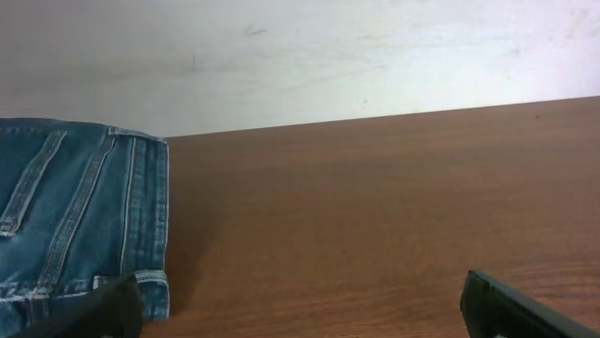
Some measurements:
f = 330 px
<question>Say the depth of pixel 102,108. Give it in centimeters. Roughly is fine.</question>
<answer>60 cm.</answer>
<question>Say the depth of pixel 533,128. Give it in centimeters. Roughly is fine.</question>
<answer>53 cm.</answer>
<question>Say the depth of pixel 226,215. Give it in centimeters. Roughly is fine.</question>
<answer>41 cm.</answer>
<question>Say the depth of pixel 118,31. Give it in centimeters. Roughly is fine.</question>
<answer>54 cm.</answer>
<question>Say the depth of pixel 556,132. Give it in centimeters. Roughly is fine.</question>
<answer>52 cm.</answer>
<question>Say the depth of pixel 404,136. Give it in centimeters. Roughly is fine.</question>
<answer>55 cm.</answer>
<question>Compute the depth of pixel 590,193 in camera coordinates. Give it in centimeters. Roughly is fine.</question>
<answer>38 cm.</answer>
